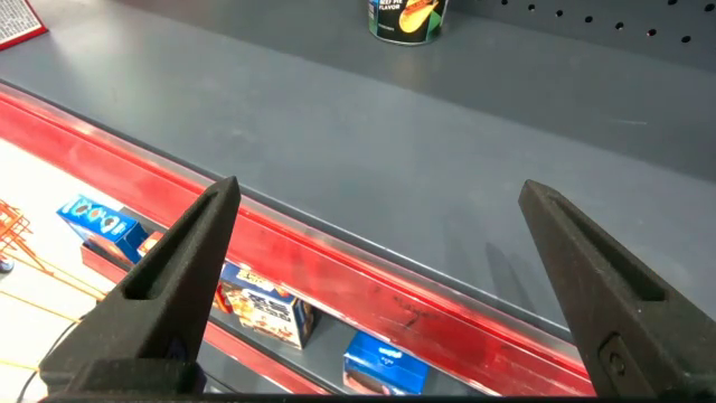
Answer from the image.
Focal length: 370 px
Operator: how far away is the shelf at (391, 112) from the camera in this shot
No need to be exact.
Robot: 28 cm
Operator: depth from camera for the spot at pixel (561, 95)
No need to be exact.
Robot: 29 cm
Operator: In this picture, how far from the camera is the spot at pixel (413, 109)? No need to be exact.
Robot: 28 cm
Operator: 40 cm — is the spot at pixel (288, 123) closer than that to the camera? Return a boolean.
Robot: true
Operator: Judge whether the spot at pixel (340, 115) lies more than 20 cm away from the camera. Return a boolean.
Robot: true
